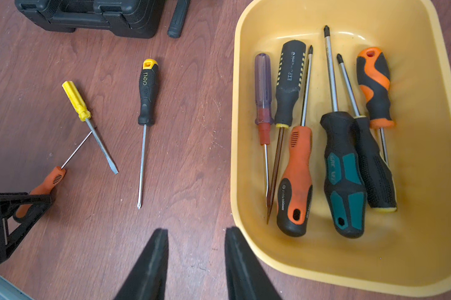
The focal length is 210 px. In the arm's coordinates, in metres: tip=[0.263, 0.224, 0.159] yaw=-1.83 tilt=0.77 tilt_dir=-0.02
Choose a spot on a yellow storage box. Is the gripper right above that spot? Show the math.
Yellow storage box: pixel (425, 164)
Going straight down, the gripper lands at: (229, 208)
Error right in the image ≈ 0.168 m
Error up in the image ≈ 0.039 m
Image right, in the arm's axes = (cos(yaw), sin(yaw)) = (cos(-1.83), sin(-1.83)) = (-0.256, -0.967)
Image up, in the arm's axes = (-sin(yaw), cos(yaw)) = (0.967, -0.256)
Move = error right × image right + error up × image up = 0.168 × (-0.256, -0.967) + 0.039 × (0.967, -0.256) = (-0.005, -0.172) m
Target = tip + move = (0.263, 0.224) + (-0.005, -0.172) = (0.258, 0.052) m
Length of the move = √((-0.005)² + (-0.172)²) = 0.172 m
Lined up (within 0.02 m)? 0.172 ≥ 0.02, so no
